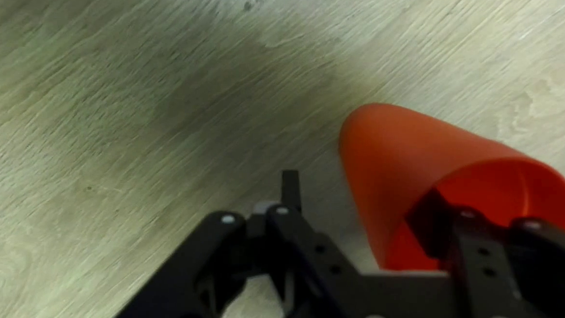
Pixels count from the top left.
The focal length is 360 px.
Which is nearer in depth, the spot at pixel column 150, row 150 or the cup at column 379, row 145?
The cup at column 379, row 145
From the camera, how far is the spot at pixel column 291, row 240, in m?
0.101 m
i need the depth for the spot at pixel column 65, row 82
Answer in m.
0.224 m
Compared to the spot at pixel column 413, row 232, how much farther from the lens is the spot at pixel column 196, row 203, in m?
0.114 m
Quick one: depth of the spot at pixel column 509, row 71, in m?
0.257 m
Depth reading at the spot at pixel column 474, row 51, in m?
0.248 m
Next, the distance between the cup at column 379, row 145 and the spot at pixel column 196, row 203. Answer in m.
0.148 m
